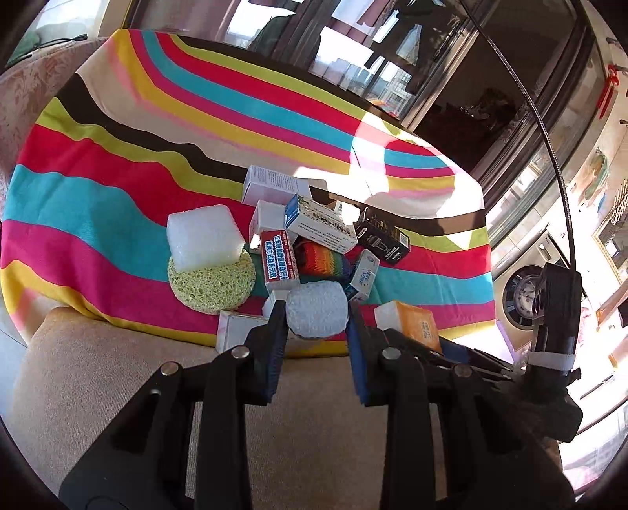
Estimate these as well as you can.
**Guess how far the striped cloth at (160, 126) is from the lens.
a: 6.7 cm b: 13.3 cm c: 26.7 cm**
c: 26.7 cm

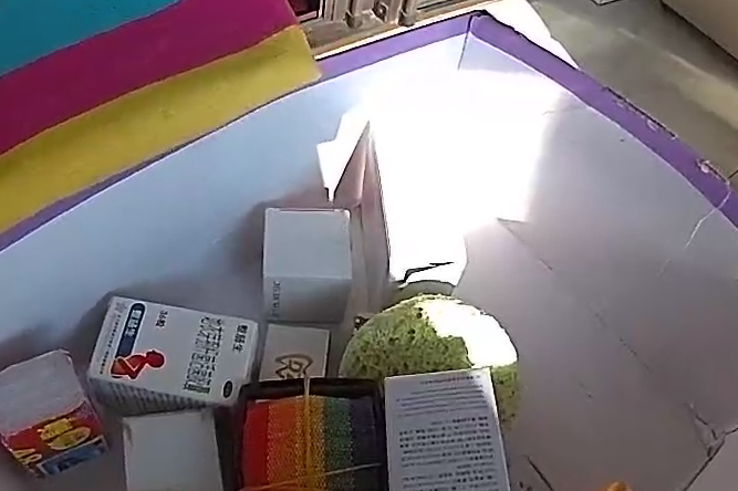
**Guess how far the purple-rimmed white cardboard box at (677, 343) is from the lens.
a: 54.1 cm b: 32.2 cm c: 91.1 cm**
b: 32.2 cm

